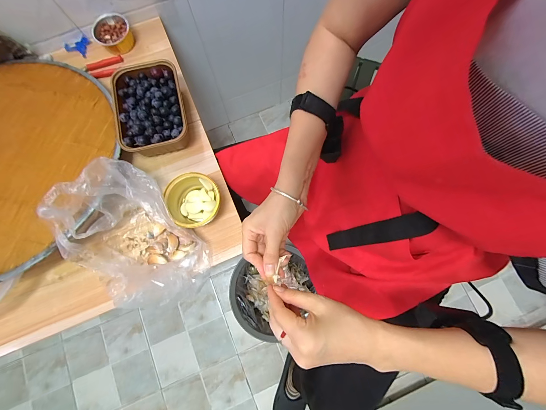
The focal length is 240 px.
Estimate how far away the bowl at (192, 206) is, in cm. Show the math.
Opposite edges: (163, 199), (220, 199)
Real size ≈ 10.6 cm
Apparent size = 220 - 163 = 57 px
Depth = focal length · real size / apparent size = 240 · 10.6 / 57 = 44.6 cm
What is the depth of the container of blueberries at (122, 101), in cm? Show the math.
Opposite edges: (142, 63), (159, 155)
Real size ≈ 18.3 cm
Apparent size = √((159 - 142)² + (155 - 63)²) = 94 px
Depth = focal length · real size / apparent size = 240 · 18.3 / 94 = 46.7 cm
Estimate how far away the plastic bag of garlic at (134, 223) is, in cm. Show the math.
Opposite edges: (82, 170), (185, 298)
Real size ≈ 27.0 cm
Apparent size = √((185 - 82)² + (298 - 170)²) = 164 px
Depth = focal length · real size / apparent size = 240 · 27.0 / 164 = 39.5 cm
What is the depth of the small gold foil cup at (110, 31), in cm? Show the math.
Opposite edges: (92, 34), (133, 34)
Real size ≈ 9.1 cm
Apparent size = 133 - 92 = 41 px
Depth = focal length · real size / apparent size = 240 · 9.1 / 41 = 53.3 cm
